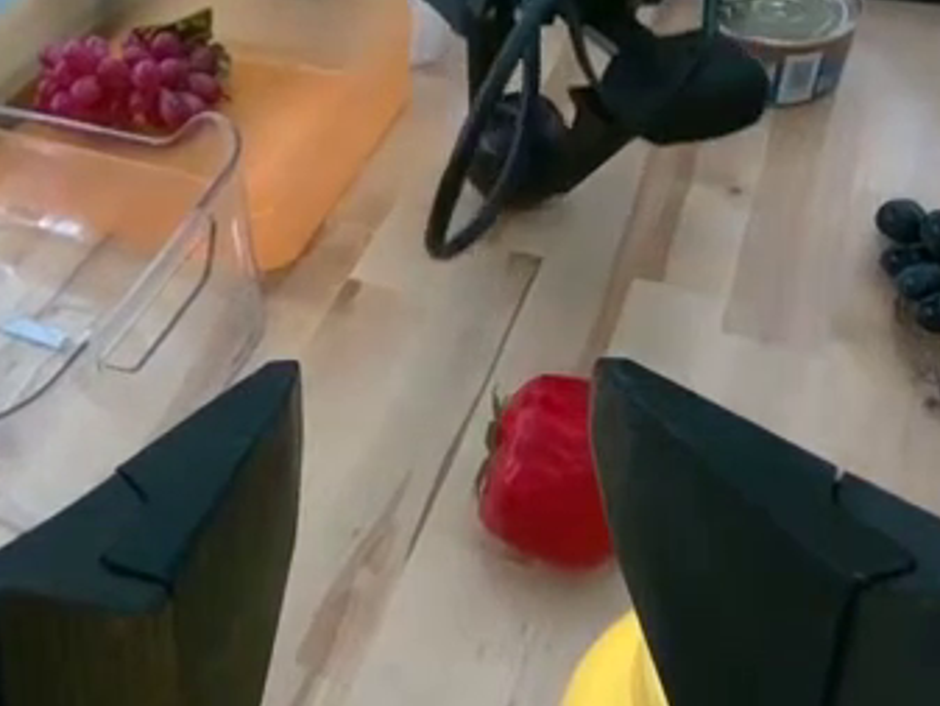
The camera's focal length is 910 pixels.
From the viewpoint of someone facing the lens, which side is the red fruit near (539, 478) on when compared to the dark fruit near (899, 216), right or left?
right
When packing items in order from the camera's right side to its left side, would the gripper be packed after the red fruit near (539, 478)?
yes
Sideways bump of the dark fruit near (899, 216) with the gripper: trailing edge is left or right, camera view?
left
